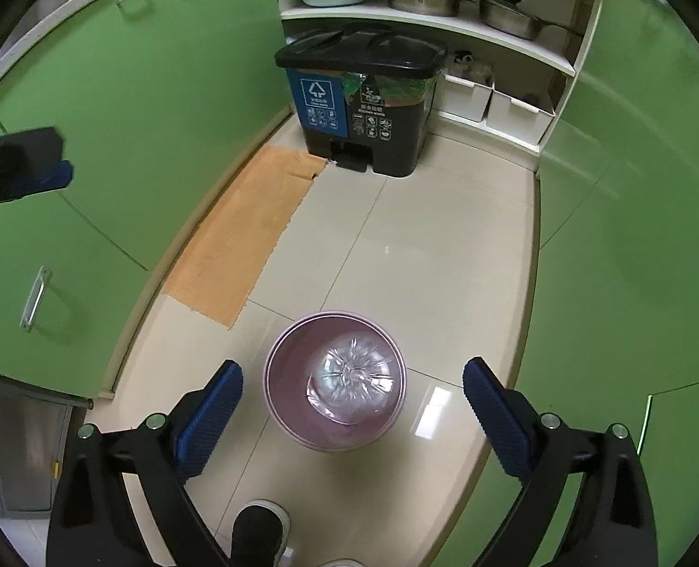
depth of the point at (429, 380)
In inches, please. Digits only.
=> 22.4
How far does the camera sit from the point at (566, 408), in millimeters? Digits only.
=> 287
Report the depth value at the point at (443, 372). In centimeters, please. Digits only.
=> 57.2
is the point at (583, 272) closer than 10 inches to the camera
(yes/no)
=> no
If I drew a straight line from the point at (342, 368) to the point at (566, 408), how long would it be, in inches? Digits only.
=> 16.0
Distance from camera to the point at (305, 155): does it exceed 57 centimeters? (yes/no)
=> yes
